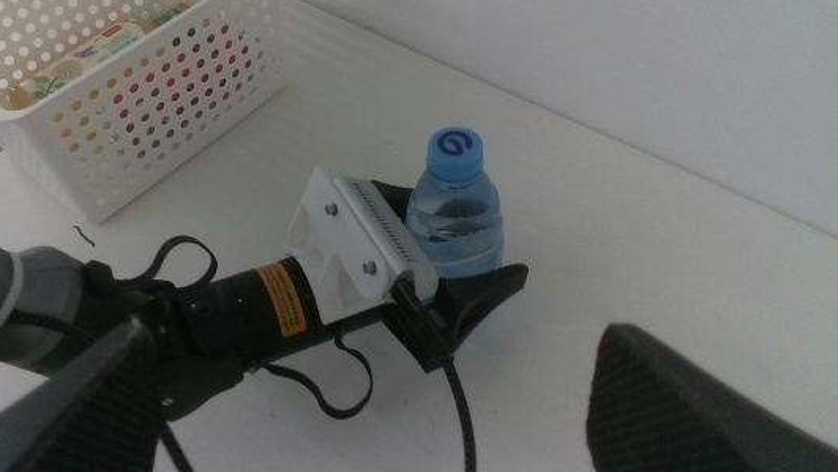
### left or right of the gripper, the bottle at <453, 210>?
right

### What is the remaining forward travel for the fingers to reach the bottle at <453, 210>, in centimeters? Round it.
30

